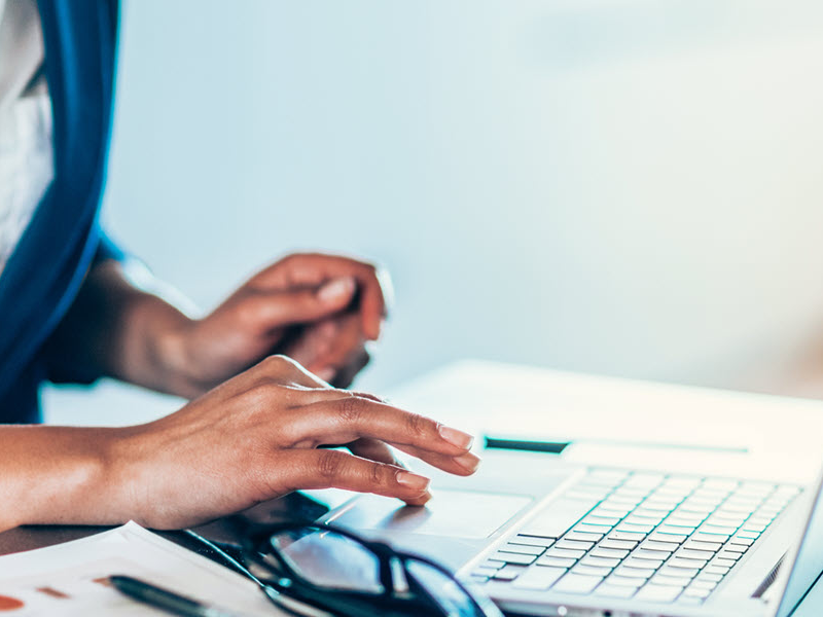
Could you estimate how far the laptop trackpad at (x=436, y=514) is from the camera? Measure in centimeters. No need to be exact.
83
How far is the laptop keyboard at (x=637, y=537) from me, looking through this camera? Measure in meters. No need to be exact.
0.79
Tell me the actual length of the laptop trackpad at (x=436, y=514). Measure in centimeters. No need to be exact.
10
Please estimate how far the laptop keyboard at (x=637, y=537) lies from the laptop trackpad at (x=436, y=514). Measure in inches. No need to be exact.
4
